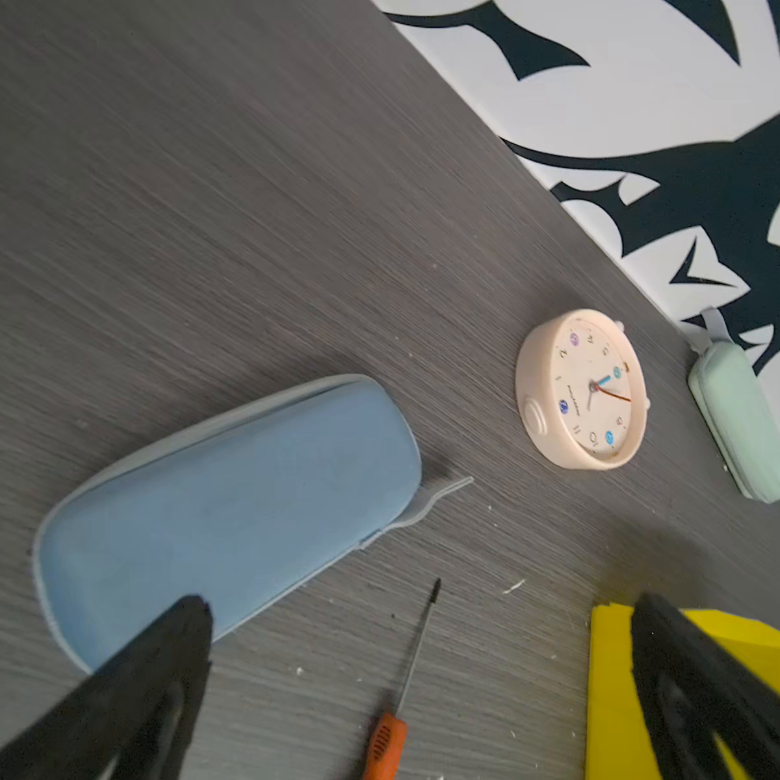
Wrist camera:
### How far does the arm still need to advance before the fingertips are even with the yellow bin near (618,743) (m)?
0.10 m.

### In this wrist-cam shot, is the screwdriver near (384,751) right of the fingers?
No.

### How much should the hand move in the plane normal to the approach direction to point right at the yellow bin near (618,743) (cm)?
Right: 15 cm and down: 27 cm.

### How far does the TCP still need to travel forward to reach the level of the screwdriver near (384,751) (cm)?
6 cm.

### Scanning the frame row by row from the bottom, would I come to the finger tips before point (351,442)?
Yes.

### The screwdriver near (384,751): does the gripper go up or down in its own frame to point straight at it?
Down.

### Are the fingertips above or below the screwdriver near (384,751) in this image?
Above.

